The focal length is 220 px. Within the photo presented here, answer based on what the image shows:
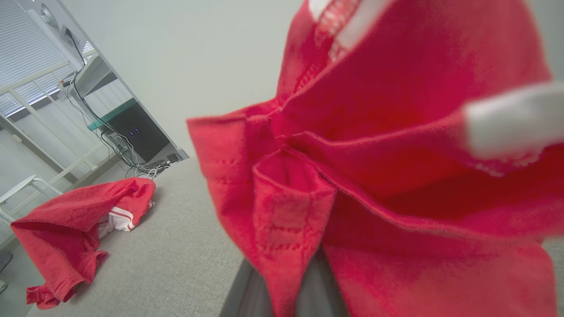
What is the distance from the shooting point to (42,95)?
5.408 ft

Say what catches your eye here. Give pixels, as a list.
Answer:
- red garment [374,132]

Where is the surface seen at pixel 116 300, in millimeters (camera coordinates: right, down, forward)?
(-206, 156, 262)

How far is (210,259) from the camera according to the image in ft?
0.788

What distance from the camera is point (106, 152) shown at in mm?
2076

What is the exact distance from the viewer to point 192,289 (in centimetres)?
22.1

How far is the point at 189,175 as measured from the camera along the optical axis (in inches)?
18.18

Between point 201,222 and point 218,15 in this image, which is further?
point 218,15

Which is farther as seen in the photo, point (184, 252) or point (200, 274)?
point (184, 252)

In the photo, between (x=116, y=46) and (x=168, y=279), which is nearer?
(x=168, y=279)

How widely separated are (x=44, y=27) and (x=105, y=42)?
2.071 feet

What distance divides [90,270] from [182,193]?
17.6cm

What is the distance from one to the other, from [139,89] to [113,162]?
5.501 feet

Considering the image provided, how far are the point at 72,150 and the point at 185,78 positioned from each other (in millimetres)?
1861

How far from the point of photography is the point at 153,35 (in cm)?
69.1

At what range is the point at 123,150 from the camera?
1.620 m

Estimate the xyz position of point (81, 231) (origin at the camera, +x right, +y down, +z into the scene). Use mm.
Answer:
(-350, 98, 369)

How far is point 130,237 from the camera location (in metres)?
0.358
